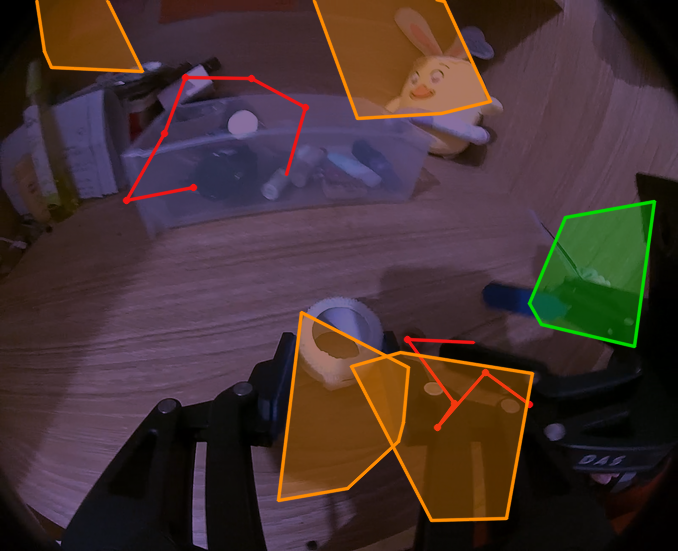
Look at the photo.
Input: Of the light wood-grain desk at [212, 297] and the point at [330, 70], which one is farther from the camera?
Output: the point at [330, 70]
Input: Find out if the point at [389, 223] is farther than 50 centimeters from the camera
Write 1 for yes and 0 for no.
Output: 0
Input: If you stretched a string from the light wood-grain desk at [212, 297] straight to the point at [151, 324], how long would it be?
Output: approximately 4.6 centimeters
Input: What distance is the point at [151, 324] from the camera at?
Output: approximately 13.0 centimeters
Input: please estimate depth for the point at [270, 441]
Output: approximately 6.5 centimeters
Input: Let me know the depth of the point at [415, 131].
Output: approximately 22.2 centimeters
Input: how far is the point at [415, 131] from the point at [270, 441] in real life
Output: approximately 26.7 centimeters
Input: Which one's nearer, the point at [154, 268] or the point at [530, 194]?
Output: the point at [154, 268]
